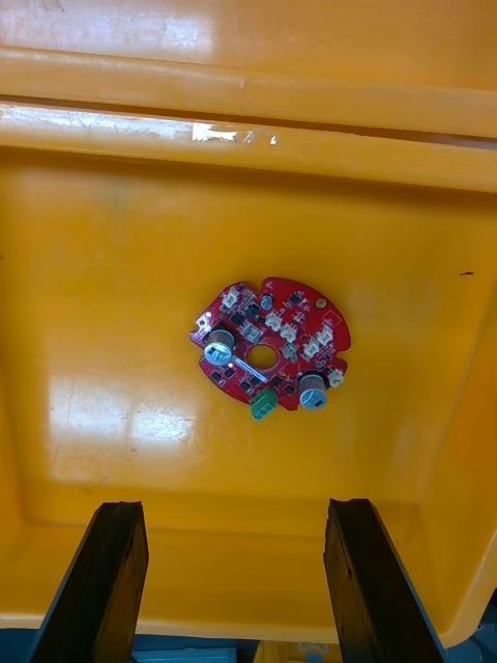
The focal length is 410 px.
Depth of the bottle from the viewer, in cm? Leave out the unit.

Not in the image

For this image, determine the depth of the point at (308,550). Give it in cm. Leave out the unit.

31.1

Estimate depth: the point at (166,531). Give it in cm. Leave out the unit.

31.2

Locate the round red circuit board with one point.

(270,342)

